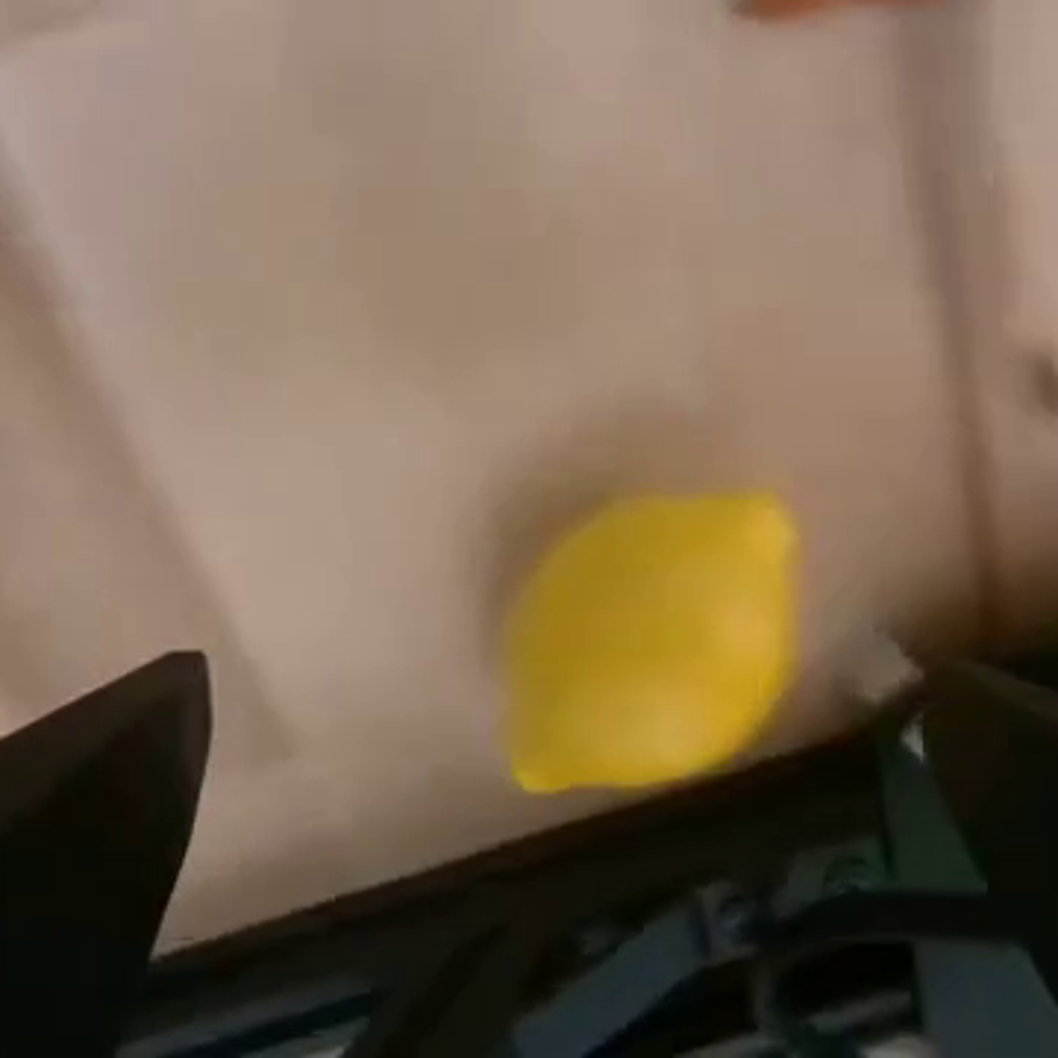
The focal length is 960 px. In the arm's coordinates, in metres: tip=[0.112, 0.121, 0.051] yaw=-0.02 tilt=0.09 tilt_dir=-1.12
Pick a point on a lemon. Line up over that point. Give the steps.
Lemon: pixel (648, 636)
Spot straight below the gripper: (513, 478)
Gap right in the picture ≈ 0.020 m
Gap up in the picture ≈ -0.019 m
Picture right, in the arm's axes = (cos(yaw), sin(yaw)) = (cos(-0.02), sin(-0.02)) = (1.000, -0.020)
Picture up, in the arm's axes = (-sin(yaw), cos(yaw)) = (0.020, 1.000)
Move = gap right * picture right + gap up * picture up = 0.020 * (1.000, -0.020) + (-0.019) * (0.020, 1.000) = (0.020, -0.019) m
Goal = tip + move = (0.112, 0.121) + (0.020, -0.019) = (0.132, 0.102) m
Length of the move = sqrt(0.020^2 + (-0.019)^2) = 0.028 m
Already lined up (within 0.02 m)? 0.028 >= 0.02, so no
